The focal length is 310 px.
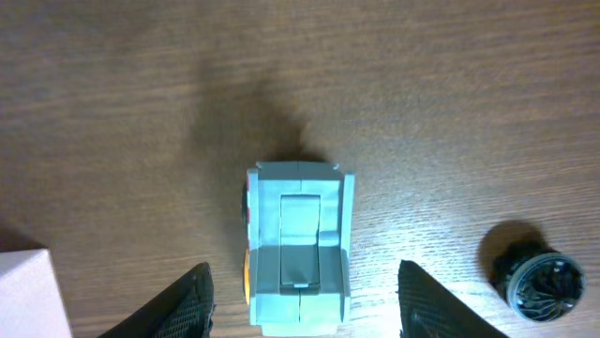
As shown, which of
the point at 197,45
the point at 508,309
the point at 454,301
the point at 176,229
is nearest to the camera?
the point at 454,301

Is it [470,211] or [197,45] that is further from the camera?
[470,211]

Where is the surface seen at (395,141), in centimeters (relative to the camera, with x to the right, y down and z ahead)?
(6.4, -1.7, 19.8)

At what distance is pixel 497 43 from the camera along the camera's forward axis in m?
0.189

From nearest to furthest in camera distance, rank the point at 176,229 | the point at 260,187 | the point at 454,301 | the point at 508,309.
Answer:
the point at 454,301 < the point at 260,187 < the point at 176,229 < the point at 508,309

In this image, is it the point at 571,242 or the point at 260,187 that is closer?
the point at 260,187

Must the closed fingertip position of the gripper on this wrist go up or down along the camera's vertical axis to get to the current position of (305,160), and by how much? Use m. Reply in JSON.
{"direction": "up", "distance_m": 0.040}

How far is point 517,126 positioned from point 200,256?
230 mm

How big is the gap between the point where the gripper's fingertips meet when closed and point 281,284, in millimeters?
42

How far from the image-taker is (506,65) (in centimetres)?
19.2

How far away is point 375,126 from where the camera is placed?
19.5 centimetres

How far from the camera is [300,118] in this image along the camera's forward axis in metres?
0.191

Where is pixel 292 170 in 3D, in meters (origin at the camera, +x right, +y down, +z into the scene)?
(-0.003, 0.001, 0.150)

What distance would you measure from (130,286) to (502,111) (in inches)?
10.90

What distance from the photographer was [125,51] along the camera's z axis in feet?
0.586

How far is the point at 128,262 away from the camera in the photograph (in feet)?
0.674

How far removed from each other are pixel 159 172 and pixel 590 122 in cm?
28.6

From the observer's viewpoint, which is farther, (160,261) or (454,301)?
(160,261)

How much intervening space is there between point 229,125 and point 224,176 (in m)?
0.033

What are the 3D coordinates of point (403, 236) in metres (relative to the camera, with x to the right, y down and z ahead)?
(0.074, 0.047, 0.212)

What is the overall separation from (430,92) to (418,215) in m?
0.082

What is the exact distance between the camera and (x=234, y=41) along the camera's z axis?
0.181m

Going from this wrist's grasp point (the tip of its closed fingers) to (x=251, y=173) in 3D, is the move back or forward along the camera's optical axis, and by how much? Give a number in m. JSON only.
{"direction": "forward", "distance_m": 0.039}

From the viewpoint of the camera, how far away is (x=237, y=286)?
21.3cm

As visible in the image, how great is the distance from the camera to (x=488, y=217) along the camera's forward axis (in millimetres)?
212

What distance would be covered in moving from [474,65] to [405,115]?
0.053 m

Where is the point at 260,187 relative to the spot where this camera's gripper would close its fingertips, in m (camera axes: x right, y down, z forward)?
(-0.016, -0.026, 0.039)
